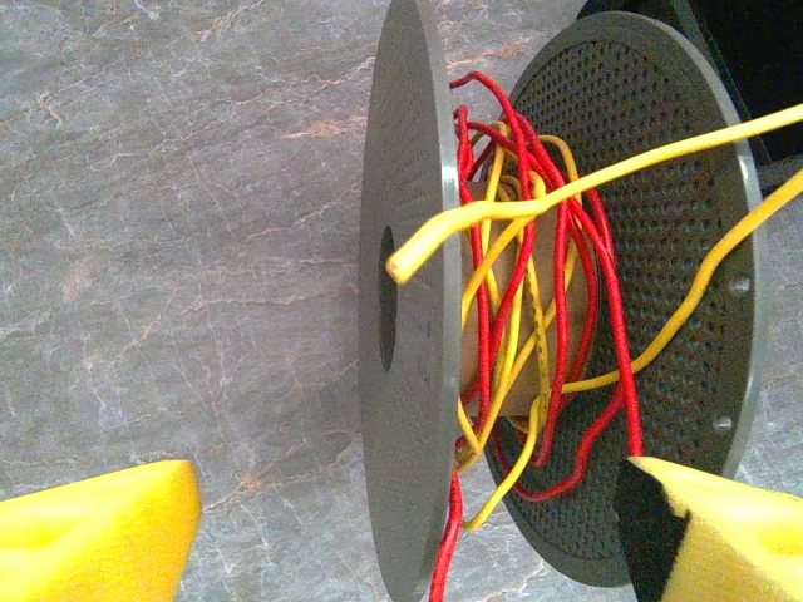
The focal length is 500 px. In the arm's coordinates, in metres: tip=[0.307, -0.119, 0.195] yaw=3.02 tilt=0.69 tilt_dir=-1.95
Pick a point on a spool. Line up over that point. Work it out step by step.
Spool: pixel (620, 87)
Going straight down, the gripper lands at: (339, 434)
Error right in the image ≈ 0.069 m
Error up in the image ≈ 0.104 m
Image right, in the arm's axes = (cos(yaw), sin(yaw)) = (cos(3.02), sin(3.02)) = (-0.993, 0.121)
Image up, in the arm's axes = (-sin(yaw), cos(yaw)) = (-0.121, -0.993)
Move = error right · image right + error up · image up = 0.069 · (-0.993, 0.121) + 0.104 · (-0.121, -0.993) = (-0.081, -0.095) m
Goal = tip + move = (0.307, -0.119) + (-0.081, -0.095) = (0.226, -0.214) m
Distance to move = √((-0.081)² + (-0.095)²) = 0.125 m
Lined up before the move (within 0.02 m)? 0.125 ≥ 0.02, so no
